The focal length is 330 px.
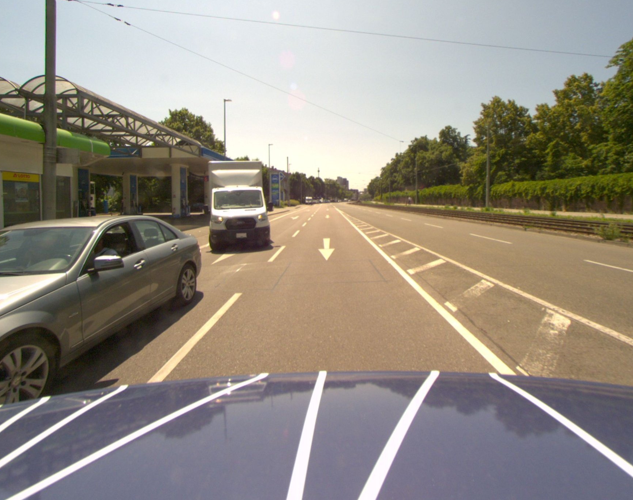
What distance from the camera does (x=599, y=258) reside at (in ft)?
28.9

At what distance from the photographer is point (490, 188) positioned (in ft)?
133

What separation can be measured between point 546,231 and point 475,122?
3690 centimetres

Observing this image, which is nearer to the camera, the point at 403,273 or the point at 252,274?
the point at 403,273

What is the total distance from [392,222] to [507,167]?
27989 millimetres

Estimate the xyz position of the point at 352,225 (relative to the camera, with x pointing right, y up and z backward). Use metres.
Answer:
(2.25, 1.54, -20.07)

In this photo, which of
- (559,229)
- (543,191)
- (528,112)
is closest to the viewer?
(559,229)

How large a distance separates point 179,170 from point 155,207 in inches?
959

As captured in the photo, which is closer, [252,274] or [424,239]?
[252,274]

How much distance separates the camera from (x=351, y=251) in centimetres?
1066

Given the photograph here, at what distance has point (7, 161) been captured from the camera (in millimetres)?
10172

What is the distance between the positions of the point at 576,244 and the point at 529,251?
2.84 metres

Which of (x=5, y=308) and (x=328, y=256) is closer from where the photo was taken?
(x=5, y=308)

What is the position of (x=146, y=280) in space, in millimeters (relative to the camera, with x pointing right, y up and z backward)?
(-2047, -348, -4162)

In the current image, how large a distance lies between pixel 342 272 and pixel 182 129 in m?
50.2

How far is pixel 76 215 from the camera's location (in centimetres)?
1550

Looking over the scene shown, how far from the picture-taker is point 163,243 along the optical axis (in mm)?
4921

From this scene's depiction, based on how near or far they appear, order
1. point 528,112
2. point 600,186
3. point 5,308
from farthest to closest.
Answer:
point 528,112 → point 600,186 → point 5,308

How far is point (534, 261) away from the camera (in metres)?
8.38

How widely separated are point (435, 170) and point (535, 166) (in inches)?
1160

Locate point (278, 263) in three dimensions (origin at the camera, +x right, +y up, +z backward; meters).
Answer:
(-0.99, -0.32, -9.05)

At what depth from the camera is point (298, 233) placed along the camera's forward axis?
55.7ft

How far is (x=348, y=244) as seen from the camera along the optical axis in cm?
1213
